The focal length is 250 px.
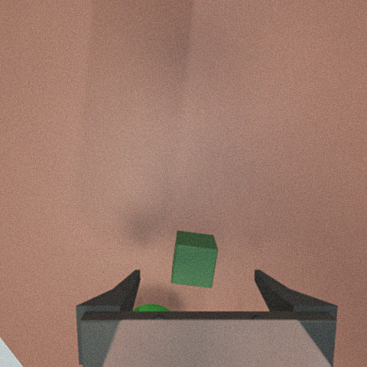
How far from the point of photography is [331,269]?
167mm

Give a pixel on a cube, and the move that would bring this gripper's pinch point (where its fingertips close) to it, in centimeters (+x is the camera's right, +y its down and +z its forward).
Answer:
(194,259), offset (-0.2, -0.8, 0.1)

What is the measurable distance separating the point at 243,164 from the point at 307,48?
0.074 m

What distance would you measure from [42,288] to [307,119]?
0.669ft

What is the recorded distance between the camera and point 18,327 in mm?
173

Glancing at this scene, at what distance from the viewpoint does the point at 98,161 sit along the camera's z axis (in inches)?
6.06

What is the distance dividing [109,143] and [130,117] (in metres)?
0.021

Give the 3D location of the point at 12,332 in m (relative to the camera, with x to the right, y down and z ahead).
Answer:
(-0.121, 0.105, 0.174)

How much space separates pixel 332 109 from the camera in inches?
5.88

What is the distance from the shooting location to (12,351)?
17.6cm

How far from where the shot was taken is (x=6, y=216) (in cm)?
16.0

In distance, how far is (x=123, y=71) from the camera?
5.72 inches

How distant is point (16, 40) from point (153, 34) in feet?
0.260

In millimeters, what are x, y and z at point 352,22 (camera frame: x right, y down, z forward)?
(95, -91, 142)

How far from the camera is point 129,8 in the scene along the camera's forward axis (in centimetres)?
14.0
